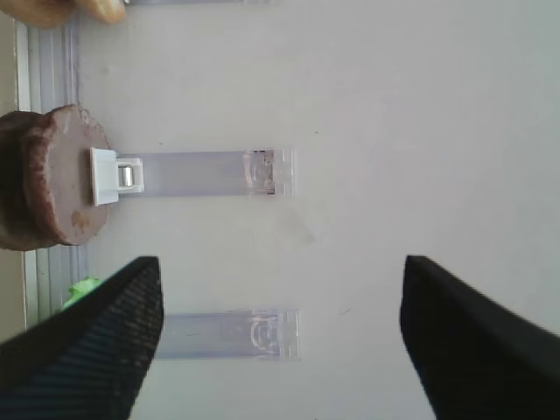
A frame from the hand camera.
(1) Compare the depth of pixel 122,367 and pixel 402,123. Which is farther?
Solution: pixel 402,123
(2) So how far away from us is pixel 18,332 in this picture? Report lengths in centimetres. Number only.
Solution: 33.6
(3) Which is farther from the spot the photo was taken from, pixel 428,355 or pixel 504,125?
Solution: pixel 504,125
